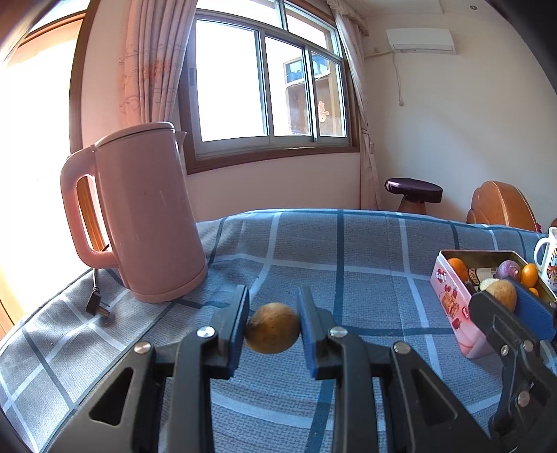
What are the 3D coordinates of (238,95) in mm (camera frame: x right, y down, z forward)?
(-207, -891, 1103)

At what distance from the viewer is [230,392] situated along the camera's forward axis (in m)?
0.140

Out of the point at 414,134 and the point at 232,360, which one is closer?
the point at 232,360

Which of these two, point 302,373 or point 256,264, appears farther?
point 256,264

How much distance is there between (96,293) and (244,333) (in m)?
0.269

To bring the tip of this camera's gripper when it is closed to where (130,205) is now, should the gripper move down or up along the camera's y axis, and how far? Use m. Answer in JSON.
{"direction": "up", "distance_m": 0.074}

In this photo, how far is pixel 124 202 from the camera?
0.206 m

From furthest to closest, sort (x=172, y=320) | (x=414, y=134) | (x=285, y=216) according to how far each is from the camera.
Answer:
(x=414, y=134), (x=285, y=216), (x=172, y=320)

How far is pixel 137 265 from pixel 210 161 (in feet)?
2.973

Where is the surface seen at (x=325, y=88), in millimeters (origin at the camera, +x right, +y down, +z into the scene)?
(513, -1441, 1630)

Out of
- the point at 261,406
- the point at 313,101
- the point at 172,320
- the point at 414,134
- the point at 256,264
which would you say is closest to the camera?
the point at 261,406

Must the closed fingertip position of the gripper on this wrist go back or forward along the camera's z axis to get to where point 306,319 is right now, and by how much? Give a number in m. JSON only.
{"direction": "back", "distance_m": 0.042}

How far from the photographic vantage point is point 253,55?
1052mm

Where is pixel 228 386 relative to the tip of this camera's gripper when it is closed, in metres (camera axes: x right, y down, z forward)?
(-0.037, 0.090, 0.015)

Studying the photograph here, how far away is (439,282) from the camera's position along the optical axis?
20.9 centimetres

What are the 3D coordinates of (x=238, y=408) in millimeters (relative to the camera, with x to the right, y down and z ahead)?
(-27, 133, 126)

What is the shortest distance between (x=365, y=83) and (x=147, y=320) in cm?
252.3

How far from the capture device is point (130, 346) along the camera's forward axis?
0.173m

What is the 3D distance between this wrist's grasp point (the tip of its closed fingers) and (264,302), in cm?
11.8

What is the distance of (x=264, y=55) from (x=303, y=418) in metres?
1.683

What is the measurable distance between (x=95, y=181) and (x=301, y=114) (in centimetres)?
168.7

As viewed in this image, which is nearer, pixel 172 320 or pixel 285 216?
pixel 172 320

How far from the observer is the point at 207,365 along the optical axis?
64 mm

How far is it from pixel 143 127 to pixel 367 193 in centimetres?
235.4

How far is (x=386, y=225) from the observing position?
0.987ft

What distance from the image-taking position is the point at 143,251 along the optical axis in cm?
23.2

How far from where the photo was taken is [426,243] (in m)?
0.270
